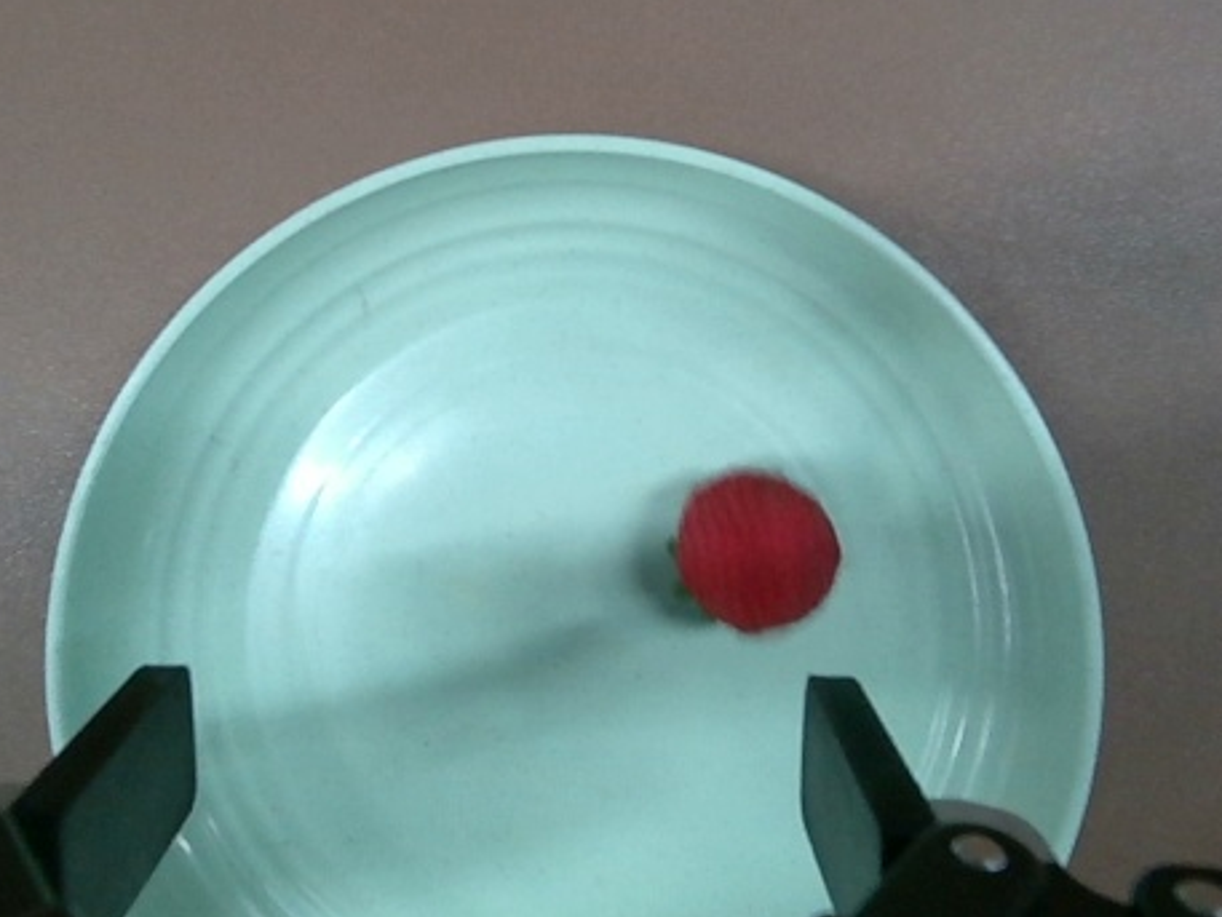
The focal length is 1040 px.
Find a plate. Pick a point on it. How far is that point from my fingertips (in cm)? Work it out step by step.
Where the fingertips would meet: pixel (499, 732), depth ~ 16.4 cm
Plate: pixel (373, 359), depth ~ 21.4 cm
Forward = object depth - fingertip depth = 21.4 - 16.4 = 5.0 cm
Right of the fingertips ~ -2.9 cm
Down from the fingertips ~ -5.8 cm
Distance = sqrt(forward**2 + right**2 + down**2) = sqrt(5.0**2 + (-2.9)**2 + (-5.8)**2) = 8.2 cm
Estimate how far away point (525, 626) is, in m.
0.215
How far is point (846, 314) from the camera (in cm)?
20.4
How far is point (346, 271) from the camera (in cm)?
20.5
